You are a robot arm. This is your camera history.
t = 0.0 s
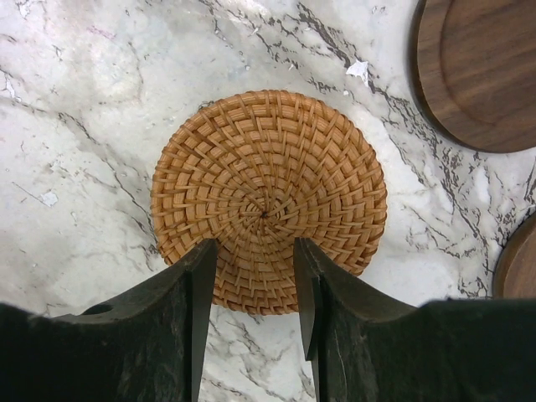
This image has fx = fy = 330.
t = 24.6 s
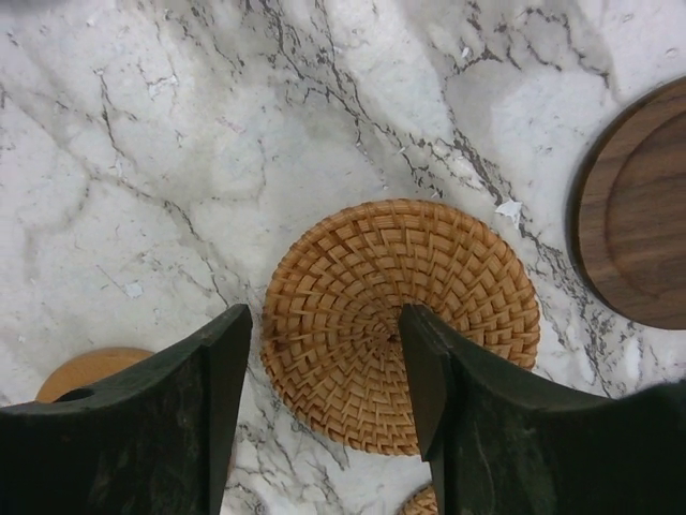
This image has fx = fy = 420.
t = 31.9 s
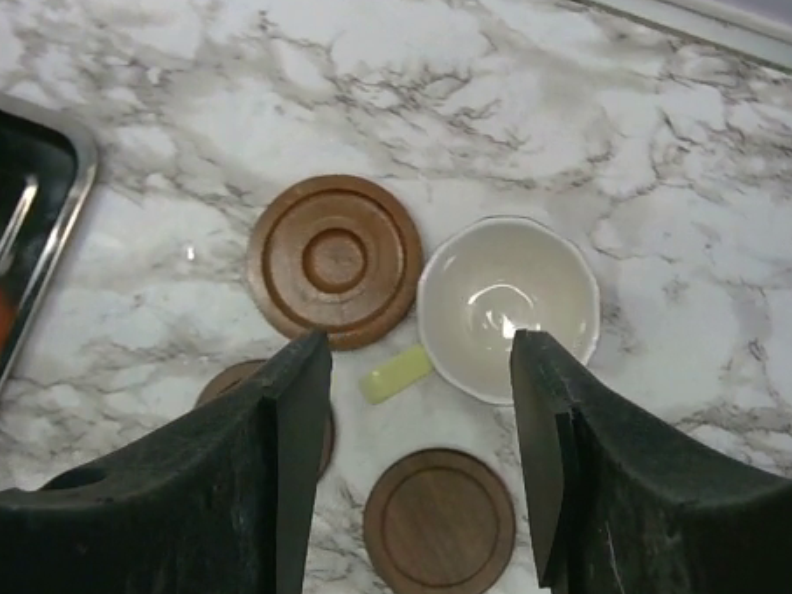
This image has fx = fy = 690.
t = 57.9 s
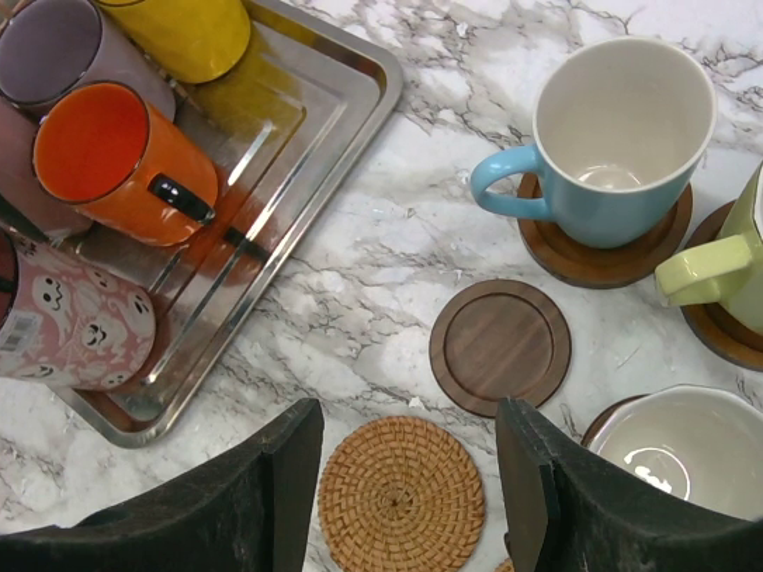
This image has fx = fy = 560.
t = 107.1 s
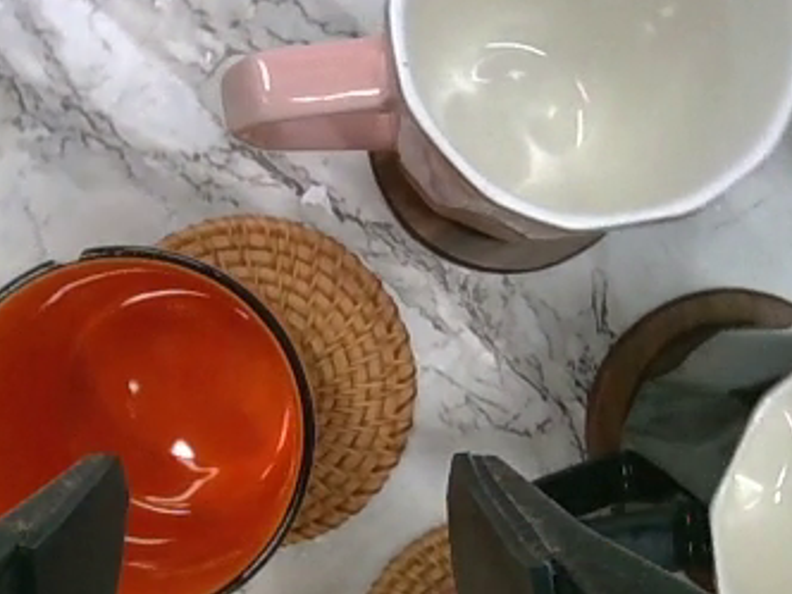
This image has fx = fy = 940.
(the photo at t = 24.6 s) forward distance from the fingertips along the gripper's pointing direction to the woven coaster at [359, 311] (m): 0.006
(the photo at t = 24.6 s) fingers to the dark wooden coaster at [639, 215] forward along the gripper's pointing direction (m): 0.021
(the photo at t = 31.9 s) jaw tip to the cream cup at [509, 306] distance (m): 0.186
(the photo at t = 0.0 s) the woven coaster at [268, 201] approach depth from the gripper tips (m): 0.014
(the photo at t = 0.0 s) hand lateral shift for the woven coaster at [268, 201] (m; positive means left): -0.007
